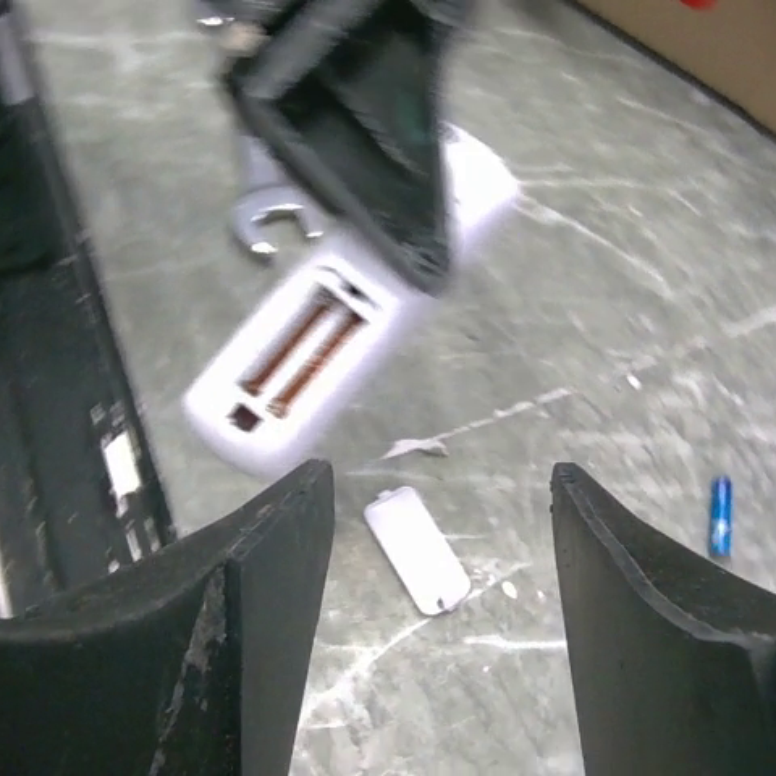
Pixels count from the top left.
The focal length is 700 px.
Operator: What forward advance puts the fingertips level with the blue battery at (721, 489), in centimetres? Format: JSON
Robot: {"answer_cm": 12.1}
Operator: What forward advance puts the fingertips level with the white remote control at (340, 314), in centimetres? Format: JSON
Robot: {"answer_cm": 9.1}
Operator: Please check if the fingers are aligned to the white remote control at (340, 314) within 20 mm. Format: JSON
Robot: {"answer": false}
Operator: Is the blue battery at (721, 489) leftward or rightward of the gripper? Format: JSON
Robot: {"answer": "right"}
